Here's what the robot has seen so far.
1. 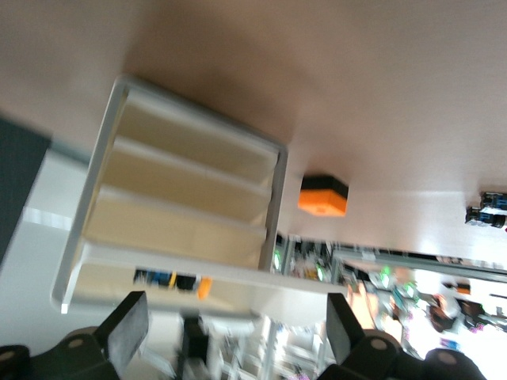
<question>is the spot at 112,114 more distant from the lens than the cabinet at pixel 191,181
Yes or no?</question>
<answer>no</answer>
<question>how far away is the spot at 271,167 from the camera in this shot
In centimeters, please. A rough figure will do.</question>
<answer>53 centimetres</answer>
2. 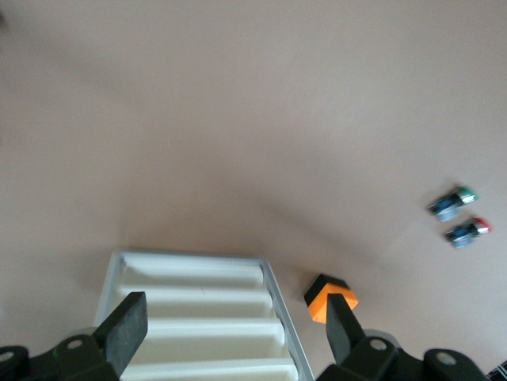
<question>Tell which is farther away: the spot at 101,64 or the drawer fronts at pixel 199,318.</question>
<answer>the drawer fronts at pixel 199,318</answer>
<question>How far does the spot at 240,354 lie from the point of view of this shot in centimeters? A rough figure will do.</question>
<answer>46 centimetres</answer>
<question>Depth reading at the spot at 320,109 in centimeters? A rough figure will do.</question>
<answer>49 centimetres</answer>
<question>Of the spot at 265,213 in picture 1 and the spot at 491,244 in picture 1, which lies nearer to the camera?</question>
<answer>the spot at 265,213 in picture 1</answer>
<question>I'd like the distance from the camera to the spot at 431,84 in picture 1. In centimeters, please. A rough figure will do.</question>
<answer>30 centimetres</answer>
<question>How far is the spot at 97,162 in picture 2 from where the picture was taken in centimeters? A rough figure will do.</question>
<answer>47 centimetres</answer>
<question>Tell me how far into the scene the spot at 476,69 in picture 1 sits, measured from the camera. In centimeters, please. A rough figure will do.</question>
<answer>27 centimetres</answer>
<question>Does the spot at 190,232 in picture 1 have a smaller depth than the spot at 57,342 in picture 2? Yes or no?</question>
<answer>yes</answer>
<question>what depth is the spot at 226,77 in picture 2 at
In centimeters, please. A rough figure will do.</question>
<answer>45 centimetres</answer>
